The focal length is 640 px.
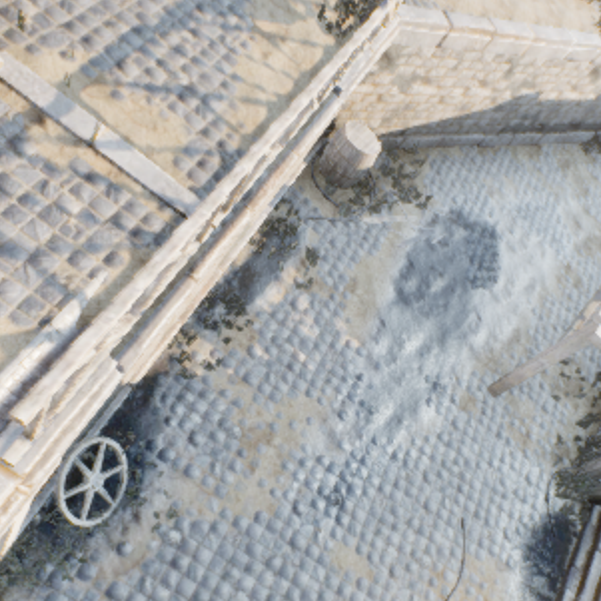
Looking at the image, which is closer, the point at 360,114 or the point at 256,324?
the point at 256,324

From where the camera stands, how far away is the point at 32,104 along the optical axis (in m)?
7.54

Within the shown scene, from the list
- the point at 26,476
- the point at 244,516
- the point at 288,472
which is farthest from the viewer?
the point at 288,472

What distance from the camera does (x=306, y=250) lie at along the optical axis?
1280 centimetres

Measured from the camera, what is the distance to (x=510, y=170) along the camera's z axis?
1838 centimetres

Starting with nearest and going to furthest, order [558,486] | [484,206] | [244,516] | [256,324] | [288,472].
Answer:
1. [244,516]
2. [288,472]
3. [256,324]
4. [558,486]
5. [484,206]

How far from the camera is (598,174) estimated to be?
20854 millimetres

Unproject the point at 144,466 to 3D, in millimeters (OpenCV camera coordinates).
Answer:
(-2286, 2486, 9245)

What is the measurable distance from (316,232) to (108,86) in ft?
19.7

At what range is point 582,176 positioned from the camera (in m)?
20.3

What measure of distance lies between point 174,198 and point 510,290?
1030 centimetres

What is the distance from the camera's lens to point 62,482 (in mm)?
7906

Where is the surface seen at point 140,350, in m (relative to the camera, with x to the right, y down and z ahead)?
(-1.61, 0.55, 6.53)

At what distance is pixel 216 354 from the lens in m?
10.8

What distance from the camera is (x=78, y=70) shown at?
814 centimetres

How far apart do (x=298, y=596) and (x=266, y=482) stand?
1813 millimetres

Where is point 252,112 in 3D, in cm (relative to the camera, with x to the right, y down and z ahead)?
(-64, -249, 923)

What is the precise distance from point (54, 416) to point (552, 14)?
15.6 m

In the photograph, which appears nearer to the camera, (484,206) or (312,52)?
(312,52)

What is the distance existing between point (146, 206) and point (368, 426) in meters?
5.98

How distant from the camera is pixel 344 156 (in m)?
13.8

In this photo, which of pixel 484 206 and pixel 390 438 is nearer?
pixel 390 438

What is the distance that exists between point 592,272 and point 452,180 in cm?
491
